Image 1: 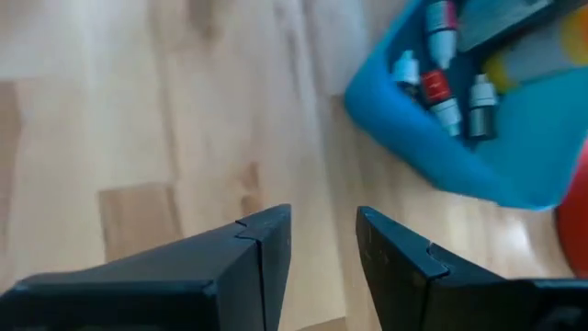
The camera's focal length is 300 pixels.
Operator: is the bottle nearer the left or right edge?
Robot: right
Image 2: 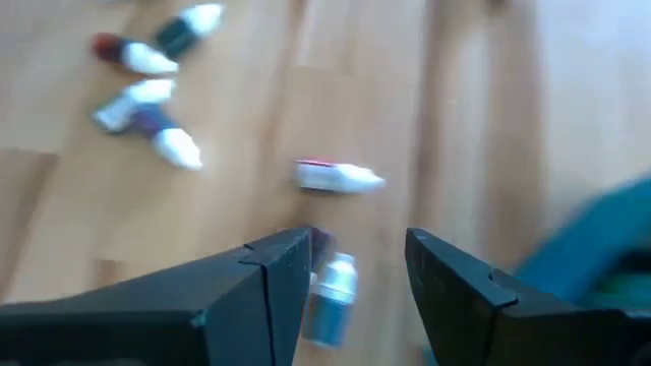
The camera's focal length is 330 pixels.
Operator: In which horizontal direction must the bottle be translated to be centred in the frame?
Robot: right
